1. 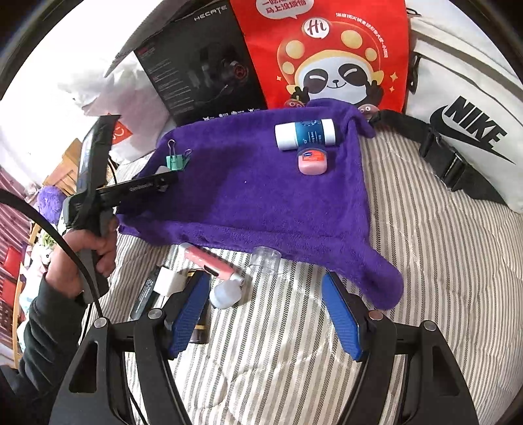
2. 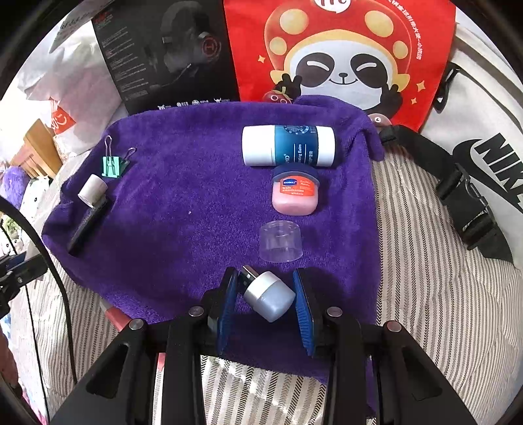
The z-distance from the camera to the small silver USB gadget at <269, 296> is 9.9 cm.
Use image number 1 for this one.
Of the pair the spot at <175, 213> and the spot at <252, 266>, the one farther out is the spot at <175, 213>.
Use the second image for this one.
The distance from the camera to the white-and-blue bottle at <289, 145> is 14.9 cm.
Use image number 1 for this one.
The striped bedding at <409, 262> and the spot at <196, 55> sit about 40.7 cm from each other.
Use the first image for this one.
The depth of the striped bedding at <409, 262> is 15.3 cm.
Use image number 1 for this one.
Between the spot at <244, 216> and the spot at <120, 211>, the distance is 20.6 cm.
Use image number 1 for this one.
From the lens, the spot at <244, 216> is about 22.4 cm away.
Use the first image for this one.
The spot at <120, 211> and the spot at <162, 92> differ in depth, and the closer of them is the spot at <120, 211>.
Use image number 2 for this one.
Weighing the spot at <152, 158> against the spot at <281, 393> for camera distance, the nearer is the spot at <281, 393>.
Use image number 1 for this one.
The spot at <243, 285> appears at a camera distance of 18.6 cm.
